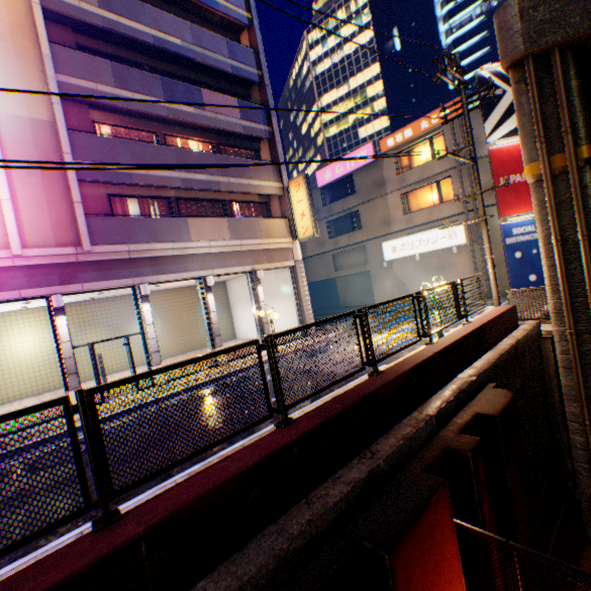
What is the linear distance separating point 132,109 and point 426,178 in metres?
18.3

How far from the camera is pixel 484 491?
5.26m

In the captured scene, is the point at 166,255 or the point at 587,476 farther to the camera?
the point at 166,255

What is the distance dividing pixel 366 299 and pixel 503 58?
25266 mm

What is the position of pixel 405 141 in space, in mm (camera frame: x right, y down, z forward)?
(7785, -10865, 23188)

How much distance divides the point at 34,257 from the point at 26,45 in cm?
749

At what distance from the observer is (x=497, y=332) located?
9.49 m

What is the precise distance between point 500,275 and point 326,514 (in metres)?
21.1

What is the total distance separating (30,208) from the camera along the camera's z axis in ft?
35.9

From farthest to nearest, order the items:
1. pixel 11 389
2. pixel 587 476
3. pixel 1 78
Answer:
pixel 11 389 → pixel 1 78 → pixel 587 476

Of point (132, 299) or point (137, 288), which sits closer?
point (137, 288)

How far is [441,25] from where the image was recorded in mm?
45691

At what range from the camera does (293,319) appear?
19.5m

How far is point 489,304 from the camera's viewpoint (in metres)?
19.4

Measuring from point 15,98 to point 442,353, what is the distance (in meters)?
15.5

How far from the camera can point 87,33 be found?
13.8 metres

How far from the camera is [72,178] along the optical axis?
11.6m

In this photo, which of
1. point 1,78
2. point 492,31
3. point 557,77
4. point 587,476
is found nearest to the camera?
point 557,77

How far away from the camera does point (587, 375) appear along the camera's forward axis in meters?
8.95

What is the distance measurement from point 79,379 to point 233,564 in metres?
10.7

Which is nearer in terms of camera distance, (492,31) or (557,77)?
(557,77)

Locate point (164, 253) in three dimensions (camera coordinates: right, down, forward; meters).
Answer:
(-5.57, -1.78, 13.68)

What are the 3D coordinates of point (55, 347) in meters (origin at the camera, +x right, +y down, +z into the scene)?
(-12.68, 2.73, 16.89)
